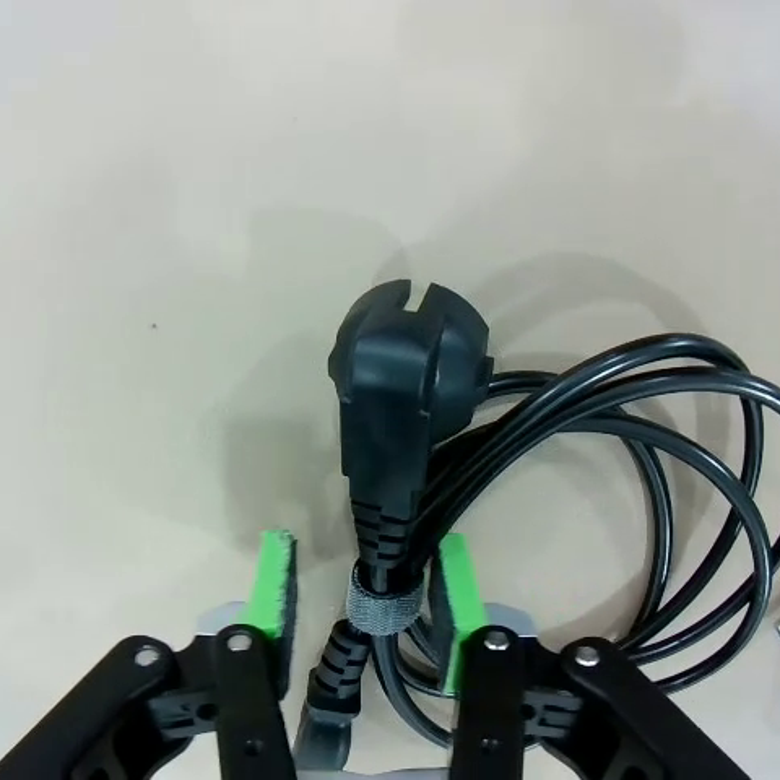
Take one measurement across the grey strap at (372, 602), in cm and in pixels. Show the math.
Real size ≈ 1.9 cm
Endpoints: (346, 597), (418, 613)
Apparent size = sqrt((418 - 346)^2 + (613 - 597)^2) = 74 px
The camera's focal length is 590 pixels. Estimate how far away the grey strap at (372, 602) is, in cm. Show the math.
Depth = focal length * real size / apparent size = 590 * 1.9 / 74 = 15.1 cm
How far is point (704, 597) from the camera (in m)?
0.170
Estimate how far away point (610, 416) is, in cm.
13.6
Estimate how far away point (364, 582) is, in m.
0.144
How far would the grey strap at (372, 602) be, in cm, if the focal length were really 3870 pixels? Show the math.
Depth = focal length * real size / apparent size = 3870 * 1.9 / 74 = 99.4 cm
